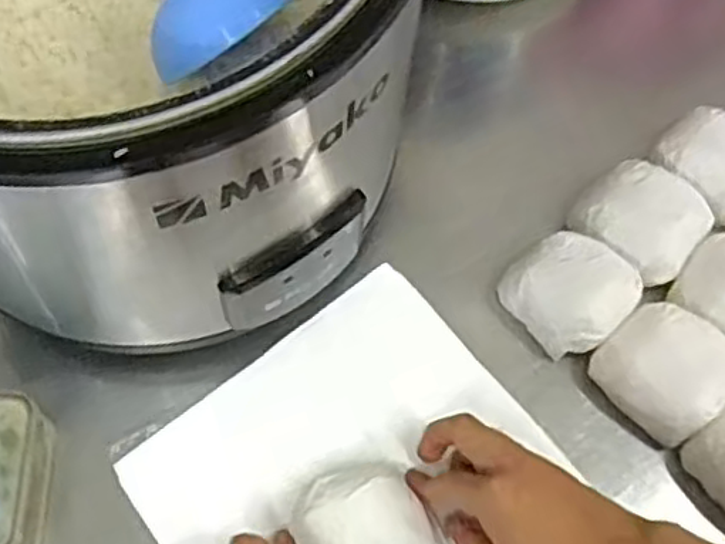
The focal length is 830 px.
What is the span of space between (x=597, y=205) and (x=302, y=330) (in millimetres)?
243

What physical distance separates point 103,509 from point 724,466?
1.351ft

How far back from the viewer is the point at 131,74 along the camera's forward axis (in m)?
0.514

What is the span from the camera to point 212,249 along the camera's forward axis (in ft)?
1.827

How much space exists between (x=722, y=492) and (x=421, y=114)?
46.5 centimetres

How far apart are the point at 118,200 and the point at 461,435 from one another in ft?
0.876

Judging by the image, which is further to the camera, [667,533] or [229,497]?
[229,497]

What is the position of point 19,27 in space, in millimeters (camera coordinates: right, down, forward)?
(-231, -164, 531)

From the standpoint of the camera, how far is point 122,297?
568 mm

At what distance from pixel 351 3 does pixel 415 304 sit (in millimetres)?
312

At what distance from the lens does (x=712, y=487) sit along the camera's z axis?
0.585 metres

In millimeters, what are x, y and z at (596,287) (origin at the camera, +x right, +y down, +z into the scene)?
(164, 10, 612)

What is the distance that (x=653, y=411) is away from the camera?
0.591 m

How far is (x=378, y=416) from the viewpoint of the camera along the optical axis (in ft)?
2.019

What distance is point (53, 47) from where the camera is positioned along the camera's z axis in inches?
21.06

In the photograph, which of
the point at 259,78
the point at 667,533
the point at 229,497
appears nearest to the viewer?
the point at 259,78

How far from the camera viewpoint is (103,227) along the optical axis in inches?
19.88

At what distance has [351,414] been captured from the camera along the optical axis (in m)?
0.619

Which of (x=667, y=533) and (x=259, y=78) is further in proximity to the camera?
(x=667, y=533)

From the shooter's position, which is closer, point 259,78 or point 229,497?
point 259,78

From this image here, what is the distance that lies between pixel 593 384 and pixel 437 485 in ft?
0.467

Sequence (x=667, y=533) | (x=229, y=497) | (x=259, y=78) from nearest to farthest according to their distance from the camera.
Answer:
(x=259, y=78) < (x=667, y=533) < (x=229, y=497)

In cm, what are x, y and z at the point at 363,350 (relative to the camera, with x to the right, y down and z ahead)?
(-0.1, 5.8, 63.6)
